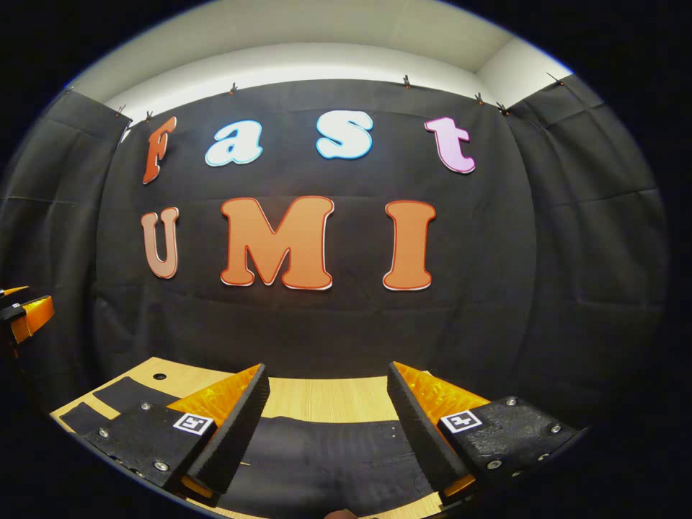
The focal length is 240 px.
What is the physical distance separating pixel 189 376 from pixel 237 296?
1.291 feet

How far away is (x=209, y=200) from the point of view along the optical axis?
0.620 meters

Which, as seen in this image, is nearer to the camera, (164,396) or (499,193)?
(164,396)

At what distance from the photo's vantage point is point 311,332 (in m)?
0.678

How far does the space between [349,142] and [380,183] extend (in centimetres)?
18.9

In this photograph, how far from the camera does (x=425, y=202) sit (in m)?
0.686

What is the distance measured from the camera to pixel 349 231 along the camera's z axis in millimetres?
663

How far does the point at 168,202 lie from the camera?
1.983ft

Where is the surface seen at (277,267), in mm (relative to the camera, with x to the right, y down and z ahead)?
(-198, 27, 643)

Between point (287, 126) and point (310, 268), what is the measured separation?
553 millimetres

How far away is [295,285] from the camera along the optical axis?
0.653 m

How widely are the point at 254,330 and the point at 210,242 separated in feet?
1.140

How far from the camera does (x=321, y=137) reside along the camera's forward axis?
65.6 cm

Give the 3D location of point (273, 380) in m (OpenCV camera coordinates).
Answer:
(-0.242, 0.477, 0.670)

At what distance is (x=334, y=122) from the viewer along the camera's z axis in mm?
655

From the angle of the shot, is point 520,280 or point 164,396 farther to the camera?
point 520,280

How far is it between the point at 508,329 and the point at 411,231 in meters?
0.606

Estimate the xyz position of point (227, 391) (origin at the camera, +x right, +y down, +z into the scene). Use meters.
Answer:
(-0.061, 0.080, 0.092)

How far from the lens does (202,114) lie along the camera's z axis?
0.589 m

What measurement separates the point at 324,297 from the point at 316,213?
0.278m

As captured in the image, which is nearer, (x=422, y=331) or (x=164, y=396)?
(x=164, y=396)
